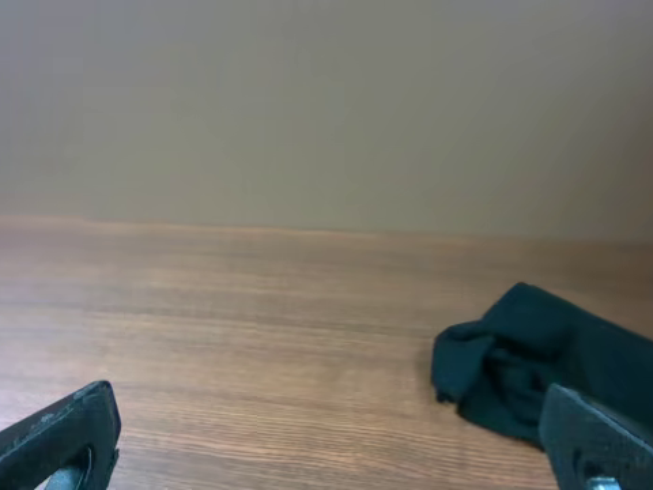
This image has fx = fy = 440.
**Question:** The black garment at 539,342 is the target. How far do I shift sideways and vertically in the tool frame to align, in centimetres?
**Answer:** Right by 15.3 cm, down by 13.9 cm

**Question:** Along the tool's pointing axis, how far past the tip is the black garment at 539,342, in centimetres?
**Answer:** 20.7 cm

